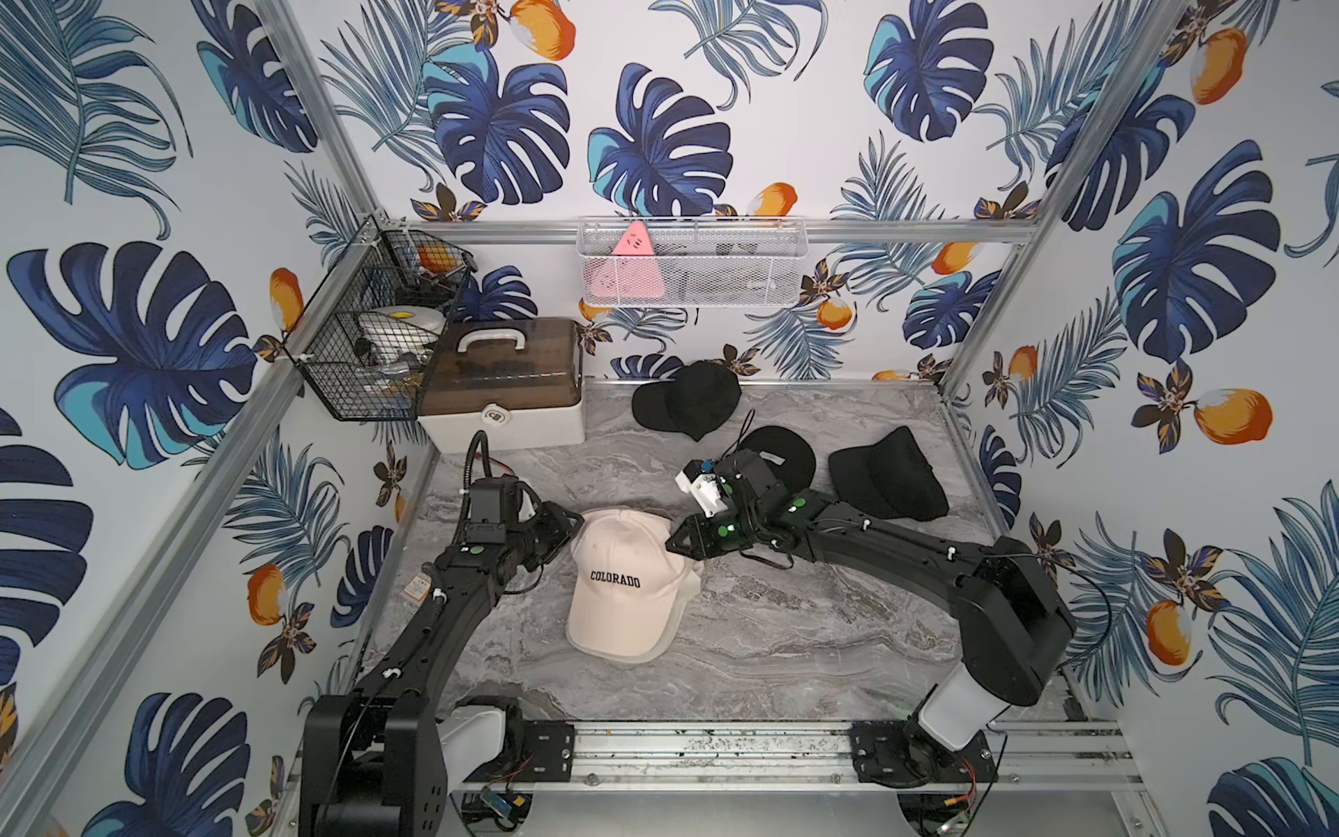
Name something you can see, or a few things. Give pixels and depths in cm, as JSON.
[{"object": "black cap at right", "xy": [893, 476], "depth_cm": 103.0}, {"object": "black wire basket", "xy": [369, 349], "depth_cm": 85.3}, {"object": "white bowl in basket", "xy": [409, 335], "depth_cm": 81.8}, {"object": "white box brown lid", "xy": [491, 381], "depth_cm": 112.6}, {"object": "aluminium base rail", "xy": [1033, 756], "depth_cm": 77.4}, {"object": "pink triangle card", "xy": [631, 272], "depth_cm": 90.5}]
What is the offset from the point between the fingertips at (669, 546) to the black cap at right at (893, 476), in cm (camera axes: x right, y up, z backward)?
44.0, 9.8, -20.1
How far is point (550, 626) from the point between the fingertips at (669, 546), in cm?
25.6
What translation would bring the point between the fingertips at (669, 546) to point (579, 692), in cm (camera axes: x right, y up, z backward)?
-14.2, -22.8, 1.1
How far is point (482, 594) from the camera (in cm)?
57.9
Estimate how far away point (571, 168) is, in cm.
87.4
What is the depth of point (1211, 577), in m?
0.64
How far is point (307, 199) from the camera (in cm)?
78.9
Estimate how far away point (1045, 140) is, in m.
0.84
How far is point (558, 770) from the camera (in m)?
0.74
